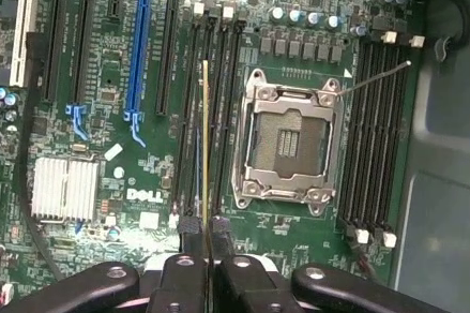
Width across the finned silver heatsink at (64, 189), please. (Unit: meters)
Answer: It measures about 0.045 m.
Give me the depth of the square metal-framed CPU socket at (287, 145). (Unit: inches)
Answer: It's about 12.1 in away.
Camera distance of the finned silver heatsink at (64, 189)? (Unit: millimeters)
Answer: Its depth is about 301 mm.
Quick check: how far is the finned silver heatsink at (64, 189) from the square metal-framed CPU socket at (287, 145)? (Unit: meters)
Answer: 0.164 m
